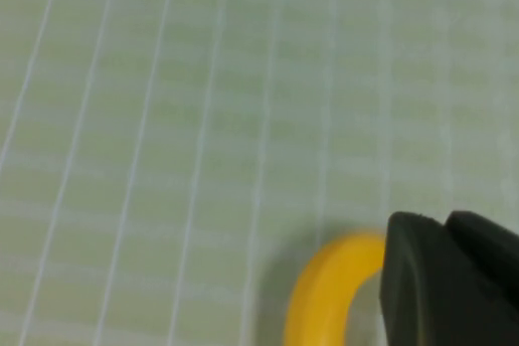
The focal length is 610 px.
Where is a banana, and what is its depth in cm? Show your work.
Position in the image: (320, 304)
Endpoints: (295, 283), (350, 305)
Apparent size = sqrt((350 - 295)^2 + (305 - 283)^2) = 59 px
True size ≈ 3.8 cm
Distance = focal length * true size / apparent size = 610 * 3.8 / 59 = 39.3 cm
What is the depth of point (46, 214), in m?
0.447
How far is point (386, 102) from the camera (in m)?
0.503
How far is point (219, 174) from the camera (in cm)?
46.7
